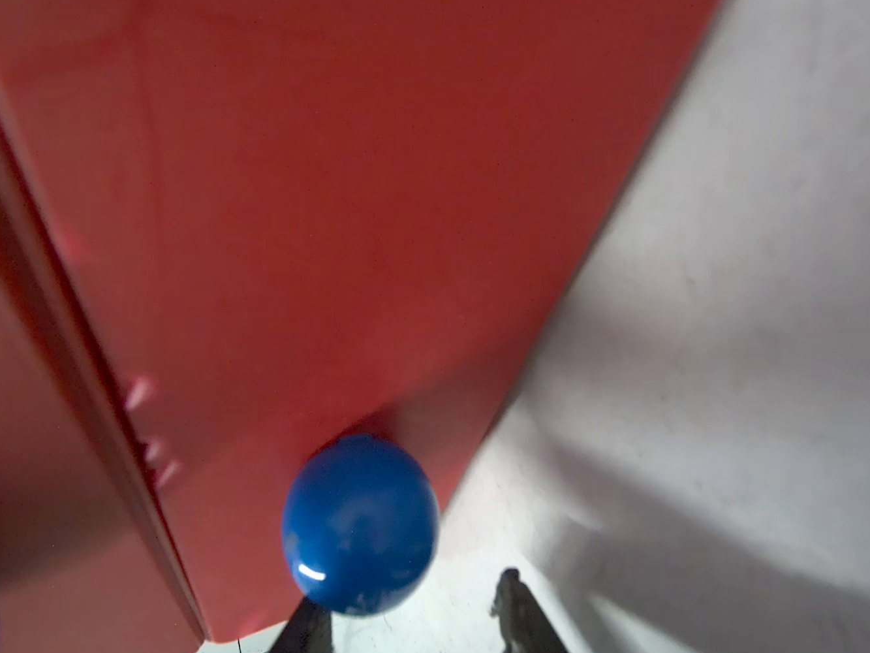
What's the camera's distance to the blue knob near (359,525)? Depth: 7.6 cm.
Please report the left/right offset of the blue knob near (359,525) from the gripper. Around 1.1 cm to the left.
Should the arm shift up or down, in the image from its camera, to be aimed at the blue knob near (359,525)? That's a move up.
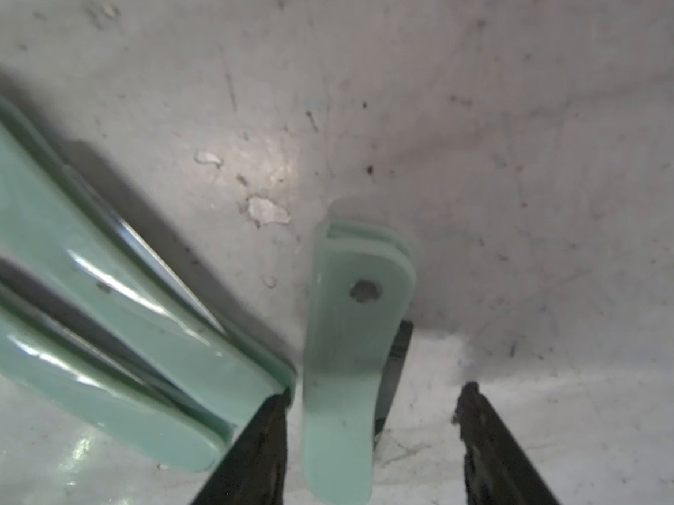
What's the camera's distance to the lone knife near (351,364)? Depth: 9.1 cm.
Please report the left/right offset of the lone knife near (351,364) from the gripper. Around 0.7 cm to the left.
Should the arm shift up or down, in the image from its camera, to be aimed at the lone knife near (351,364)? That's a move up.
